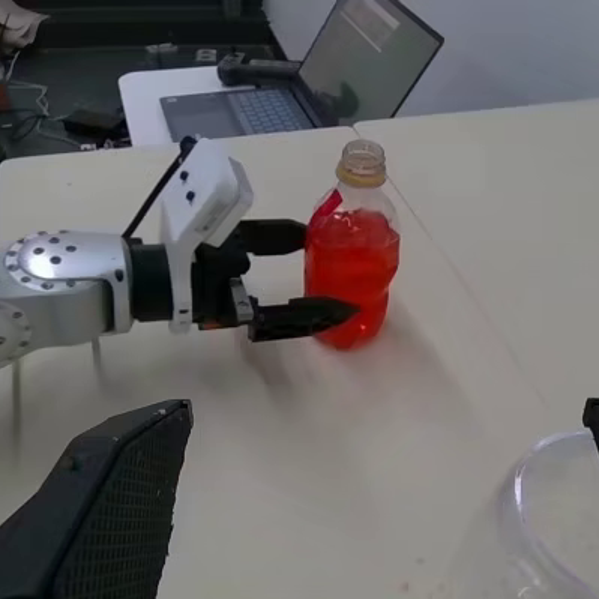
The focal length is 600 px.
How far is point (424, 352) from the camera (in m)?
0.45
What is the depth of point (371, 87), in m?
0.86
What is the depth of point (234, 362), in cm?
42.9
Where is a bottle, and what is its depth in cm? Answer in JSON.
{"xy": [352, 233], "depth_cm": 37.3}
